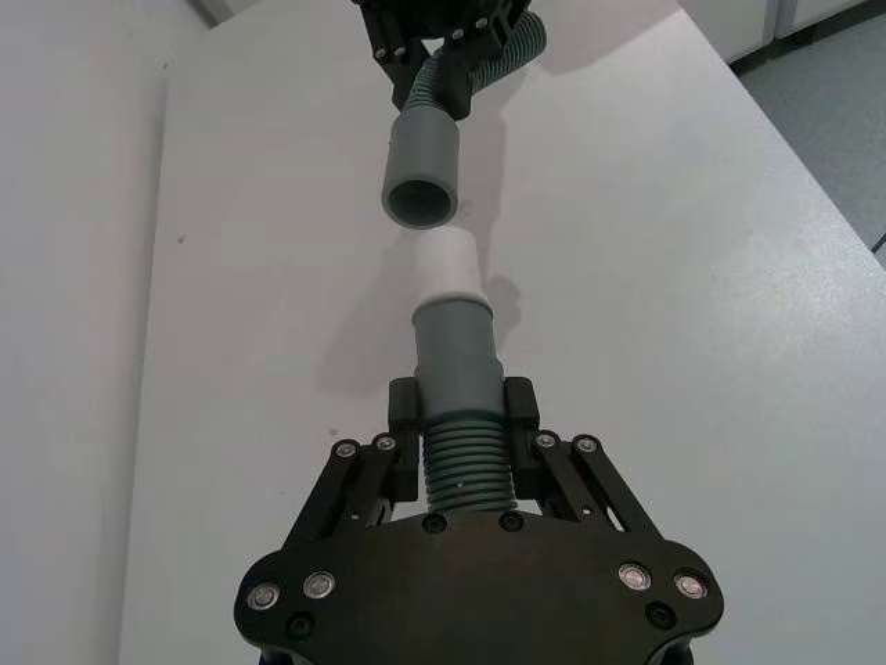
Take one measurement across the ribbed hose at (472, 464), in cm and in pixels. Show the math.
True span ~ 2.2 cm
Opposite edges: (426, 467), (509, 463)
Apparent span = sqrt((509 - 426)**2 + (467 - 463)**2) = 83 px
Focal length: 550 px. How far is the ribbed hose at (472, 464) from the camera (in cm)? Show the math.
Depth = focal length * true span / apparent span = 550 * 2.2 / 83 = 14.6 cm
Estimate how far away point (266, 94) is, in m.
0.61
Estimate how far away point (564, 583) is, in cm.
9.4
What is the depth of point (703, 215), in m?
0.36
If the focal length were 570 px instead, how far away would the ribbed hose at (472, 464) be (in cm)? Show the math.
Depth = focal length * true span / apparent span = 570 * 2.2 / 83 = 15.1 cm
